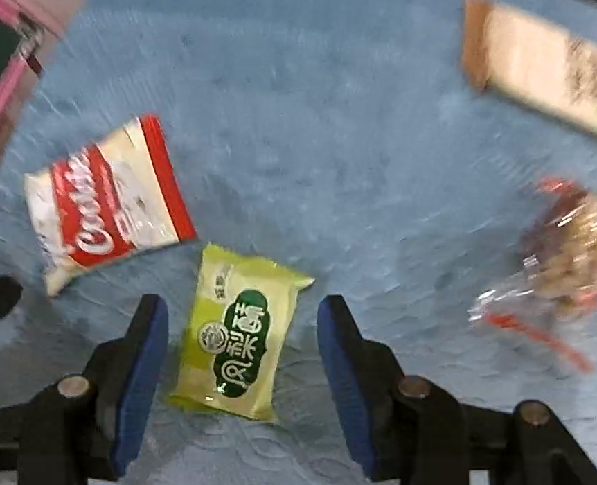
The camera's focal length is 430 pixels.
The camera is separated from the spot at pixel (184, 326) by 0.18 meters.
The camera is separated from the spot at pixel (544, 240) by 0.16 meters.
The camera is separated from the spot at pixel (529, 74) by 0.18 meters.
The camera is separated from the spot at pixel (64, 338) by 0.19 meters.
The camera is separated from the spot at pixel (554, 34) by 0.18 meters.
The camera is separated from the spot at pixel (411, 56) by 0.20 meters.
